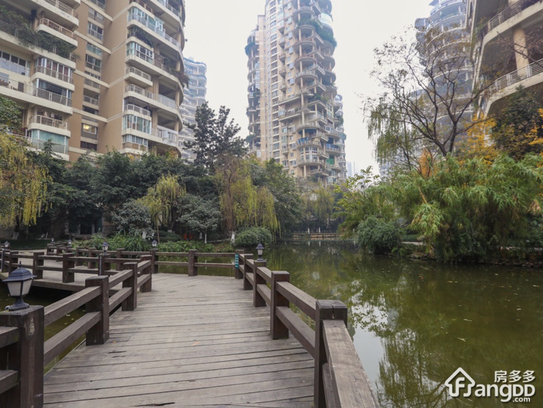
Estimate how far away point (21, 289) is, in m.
1.88
